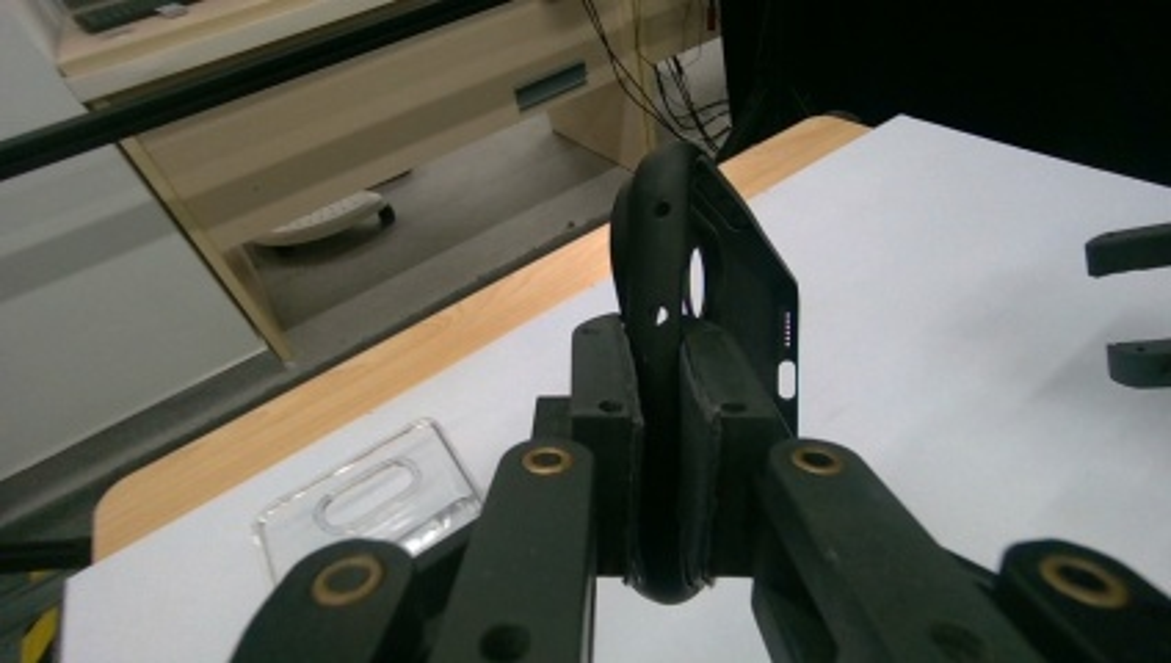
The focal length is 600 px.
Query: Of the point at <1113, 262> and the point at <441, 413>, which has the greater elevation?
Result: The point at <1113, 262>
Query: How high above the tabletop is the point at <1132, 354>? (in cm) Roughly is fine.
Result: About 8 centimetres
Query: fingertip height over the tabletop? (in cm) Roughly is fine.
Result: About 23 centimetres
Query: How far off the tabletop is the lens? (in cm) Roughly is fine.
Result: About 31 centimetres
